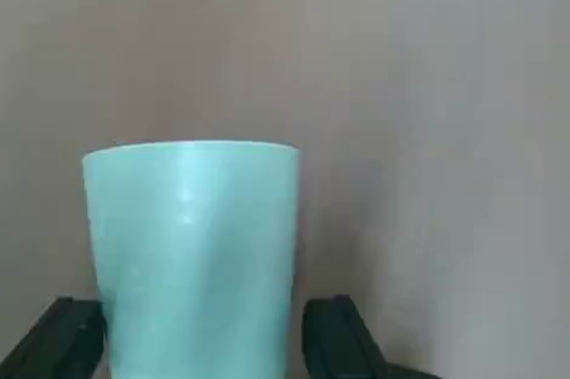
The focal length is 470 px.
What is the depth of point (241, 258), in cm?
13.7
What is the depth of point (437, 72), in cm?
19.6
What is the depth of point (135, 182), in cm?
13.6
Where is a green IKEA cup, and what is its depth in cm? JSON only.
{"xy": [193, 218], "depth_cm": 13.3}
